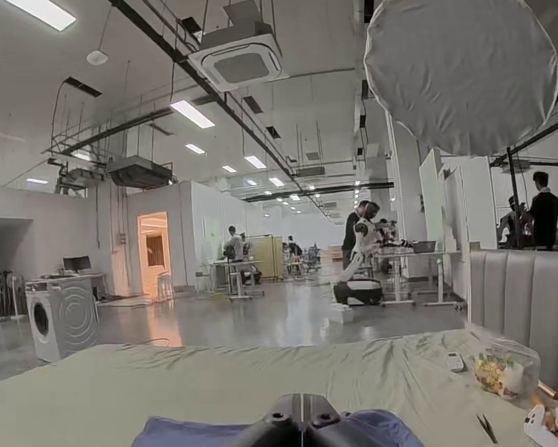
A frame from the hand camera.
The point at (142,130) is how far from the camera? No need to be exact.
approximately 761 cm
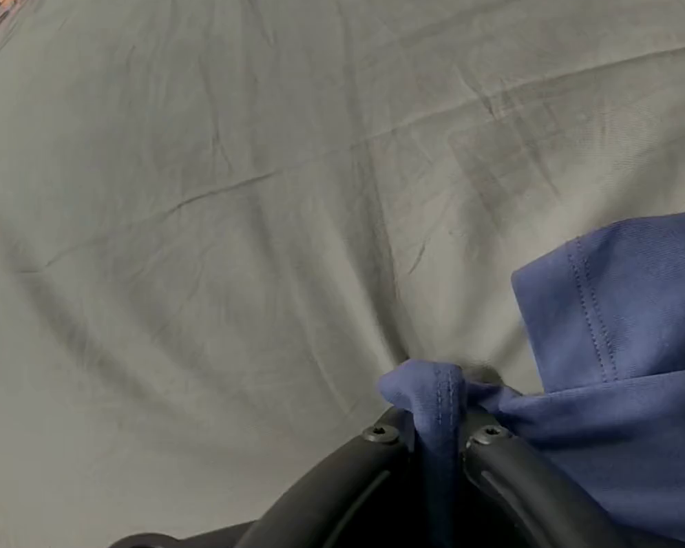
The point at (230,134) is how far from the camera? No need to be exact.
approximately 14 cm
